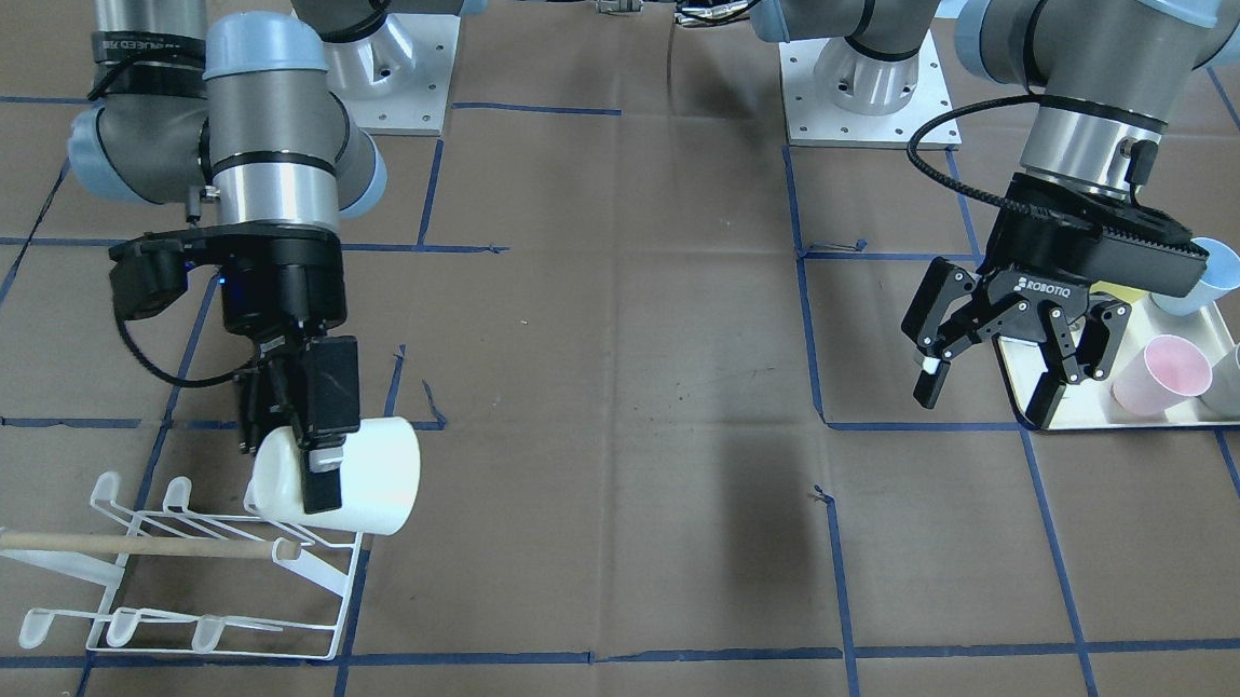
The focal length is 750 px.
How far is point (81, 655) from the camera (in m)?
0.71
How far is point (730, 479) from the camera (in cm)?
82.9
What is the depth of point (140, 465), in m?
0.80
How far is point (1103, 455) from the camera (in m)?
0.86
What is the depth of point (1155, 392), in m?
0.83
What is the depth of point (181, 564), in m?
0.75
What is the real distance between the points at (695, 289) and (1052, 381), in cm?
47.9
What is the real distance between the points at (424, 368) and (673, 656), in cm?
42.2
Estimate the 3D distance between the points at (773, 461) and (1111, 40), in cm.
53.4
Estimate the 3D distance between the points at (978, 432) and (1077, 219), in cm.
46.2
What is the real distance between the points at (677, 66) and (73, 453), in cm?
90.0
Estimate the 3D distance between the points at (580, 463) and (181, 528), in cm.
40.5
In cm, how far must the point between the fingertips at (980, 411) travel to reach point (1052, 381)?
5.5
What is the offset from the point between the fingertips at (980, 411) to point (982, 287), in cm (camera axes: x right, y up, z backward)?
-1.6, 8.9, 4.4
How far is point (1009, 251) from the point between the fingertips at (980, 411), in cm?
12.6
